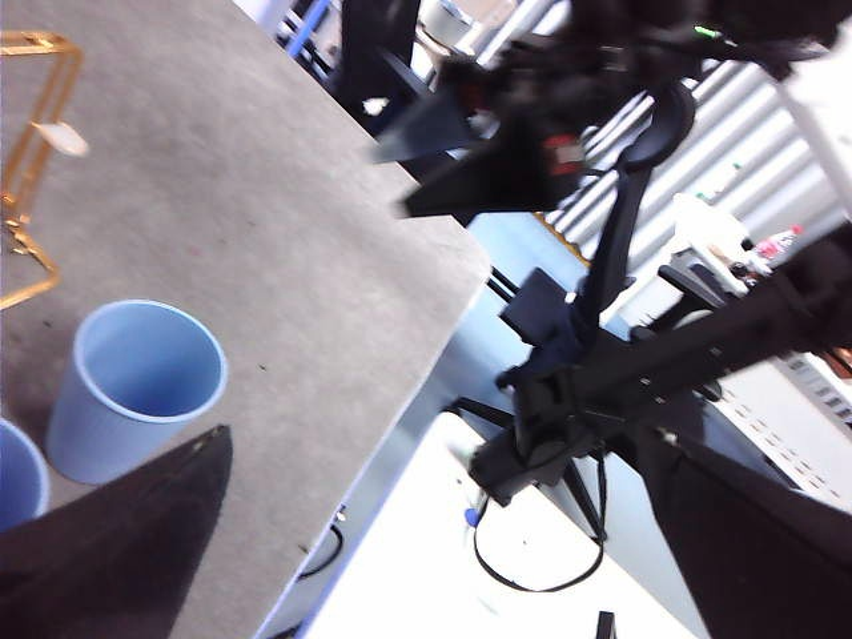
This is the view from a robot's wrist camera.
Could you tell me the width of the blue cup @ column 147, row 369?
7.8 centimeters.
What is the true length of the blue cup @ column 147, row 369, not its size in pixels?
11.5 centimeters.
